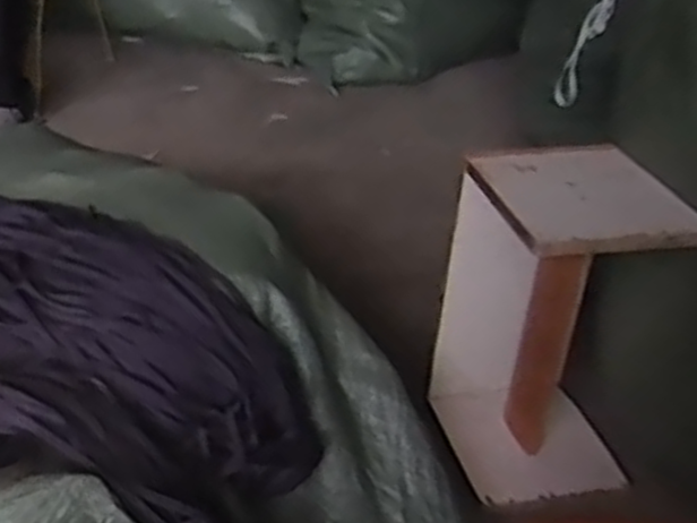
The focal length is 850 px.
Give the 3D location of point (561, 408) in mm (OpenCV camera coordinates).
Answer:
(327, 226, 1377)

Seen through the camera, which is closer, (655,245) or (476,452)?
(655,245)

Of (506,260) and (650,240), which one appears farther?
(506,260)

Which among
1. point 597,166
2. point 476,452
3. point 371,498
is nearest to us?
point 371,498

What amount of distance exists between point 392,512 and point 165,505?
375mm

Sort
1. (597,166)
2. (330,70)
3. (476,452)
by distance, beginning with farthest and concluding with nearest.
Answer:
(330,70), (476,452), (597,166)

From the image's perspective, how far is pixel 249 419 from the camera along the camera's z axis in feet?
2.70

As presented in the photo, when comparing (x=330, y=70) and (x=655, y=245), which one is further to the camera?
(x=330, y=70)

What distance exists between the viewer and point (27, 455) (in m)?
0.66

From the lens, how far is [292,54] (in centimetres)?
276.2

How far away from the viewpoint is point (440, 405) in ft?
4.32

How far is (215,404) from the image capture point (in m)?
0.81

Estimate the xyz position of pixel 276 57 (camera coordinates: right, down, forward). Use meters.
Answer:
(-0.236, -0.670, 2.747)

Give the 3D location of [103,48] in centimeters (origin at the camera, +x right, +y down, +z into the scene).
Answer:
(-78.6, -68.5, 263.3)

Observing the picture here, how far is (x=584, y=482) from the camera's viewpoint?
4.099ft

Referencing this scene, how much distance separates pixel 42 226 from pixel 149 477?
1.078 feet

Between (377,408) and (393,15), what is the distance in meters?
1.94

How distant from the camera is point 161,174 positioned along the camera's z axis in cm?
105.8

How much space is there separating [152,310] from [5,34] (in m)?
1.44

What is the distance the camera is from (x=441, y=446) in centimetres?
128.6

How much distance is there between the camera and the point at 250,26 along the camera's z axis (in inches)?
103.84

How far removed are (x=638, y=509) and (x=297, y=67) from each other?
73.44 inches

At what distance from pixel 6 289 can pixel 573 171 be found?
0.73 metres
